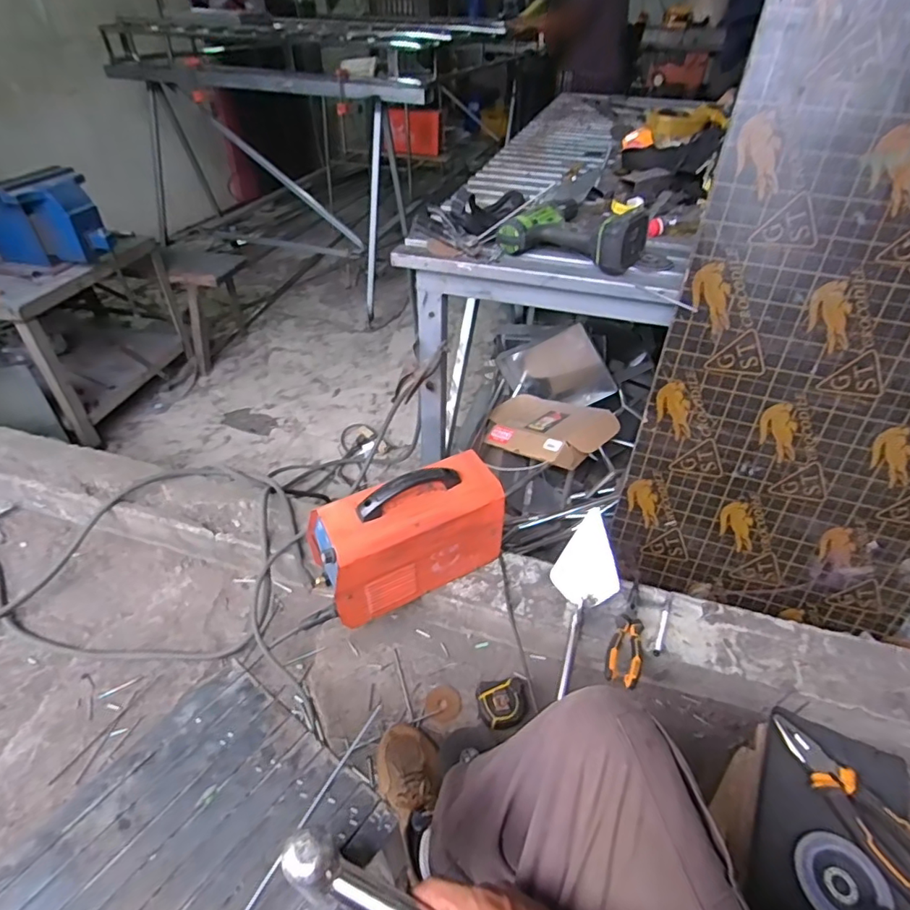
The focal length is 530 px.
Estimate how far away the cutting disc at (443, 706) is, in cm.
94.8
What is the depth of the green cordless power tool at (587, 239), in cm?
96.6
